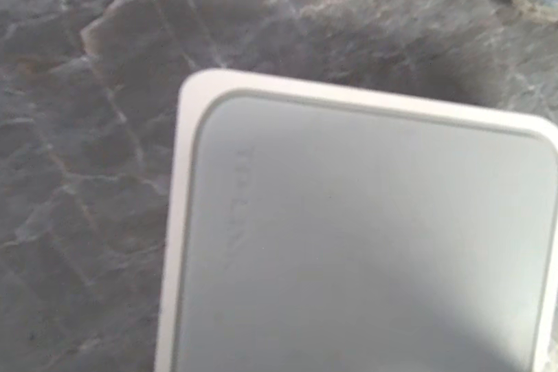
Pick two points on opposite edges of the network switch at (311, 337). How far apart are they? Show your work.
True size: about 6.8 cm
Edge pixels: (159, 323), (542, 359)
Size in pixels = sqrt((542 - 159)^2 + (359 - 323)^2) = 385 px
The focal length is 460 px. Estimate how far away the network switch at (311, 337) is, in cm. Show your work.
Distance = focal length * true size / size in pixels = 460 * 6.8 / 385 = 8.1 cm
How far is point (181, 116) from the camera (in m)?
0.073
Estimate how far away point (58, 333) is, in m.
0.094
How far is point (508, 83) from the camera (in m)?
0.104
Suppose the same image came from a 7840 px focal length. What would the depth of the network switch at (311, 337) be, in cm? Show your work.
Distance = focal length * true size / size in pixels = 7840 * 6.8 / 385 = 138.5 cm
